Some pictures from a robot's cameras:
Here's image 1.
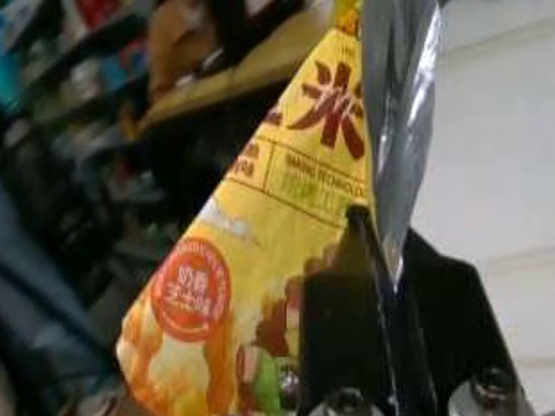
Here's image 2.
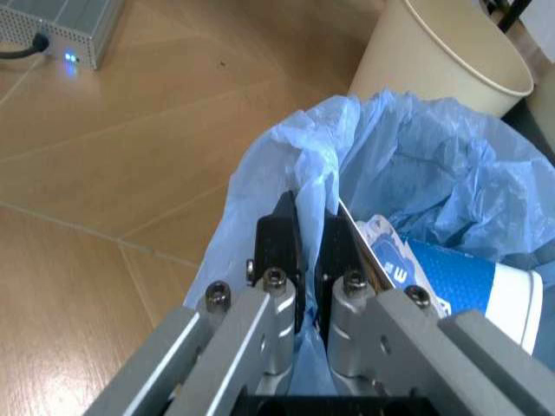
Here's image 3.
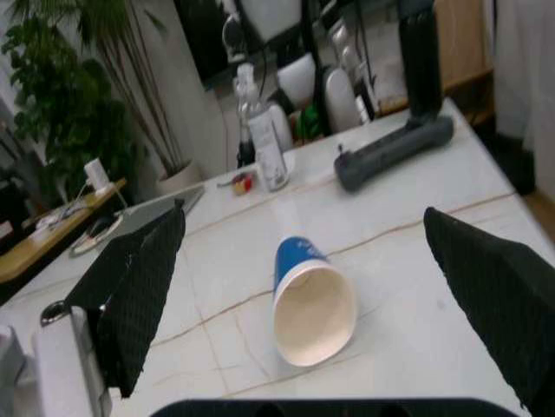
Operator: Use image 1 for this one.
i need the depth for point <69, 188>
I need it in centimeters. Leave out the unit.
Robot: 338
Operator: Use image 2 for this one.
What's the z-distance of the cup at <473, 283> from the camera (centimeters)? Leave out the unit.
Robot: 17
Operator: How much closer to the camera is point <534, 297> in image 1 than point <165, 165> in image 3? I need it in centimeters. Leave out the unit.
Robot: 231
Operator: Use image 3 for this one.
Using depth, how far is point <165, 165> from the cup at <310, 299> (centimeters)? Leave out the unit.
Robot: 261
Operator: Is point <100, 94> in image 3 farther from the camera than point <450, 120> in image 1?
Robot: Yep
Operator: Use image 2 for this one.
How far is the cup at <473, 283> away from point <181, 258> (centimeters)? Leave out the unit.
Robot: 33
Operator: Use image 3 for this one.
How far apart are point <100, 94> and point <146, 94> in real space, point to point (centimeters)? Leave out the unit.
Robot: 39
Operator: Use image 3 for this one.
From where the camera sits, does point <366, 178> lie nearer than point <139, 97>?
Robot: Yep
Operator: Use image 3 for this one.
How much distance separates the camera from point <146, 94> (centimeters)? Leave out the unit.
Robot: 256
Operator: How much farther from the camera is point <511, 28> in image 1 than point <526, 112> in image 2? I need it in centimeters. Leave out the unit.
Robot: 30
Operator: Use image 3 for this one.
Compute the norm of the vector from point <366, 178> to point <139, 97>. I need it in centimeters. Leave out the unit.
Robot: 262
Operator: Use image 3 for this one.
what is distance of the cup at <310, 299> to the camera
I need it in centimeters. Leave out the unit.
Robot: 31
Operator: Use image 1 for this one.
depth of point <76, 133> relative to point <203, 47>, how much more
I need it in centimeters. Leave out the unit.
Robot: 144
